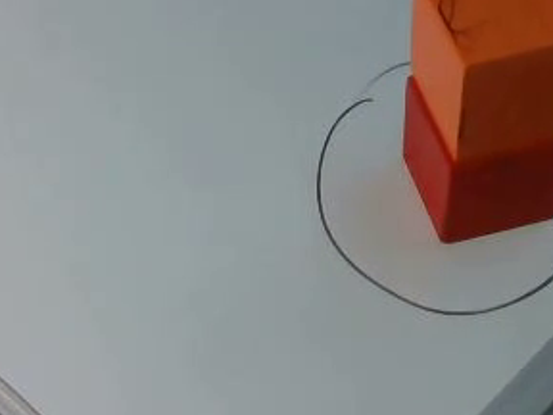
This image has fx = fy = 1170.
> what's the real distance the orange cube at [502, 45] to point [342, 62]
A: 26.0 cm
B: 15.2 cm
B: 15.2 cm
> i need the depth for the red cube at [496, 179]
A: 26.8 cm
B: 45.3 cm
B: 45.3 cm
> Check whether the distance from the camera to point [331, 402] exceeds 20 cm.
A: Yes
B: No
A: Yes
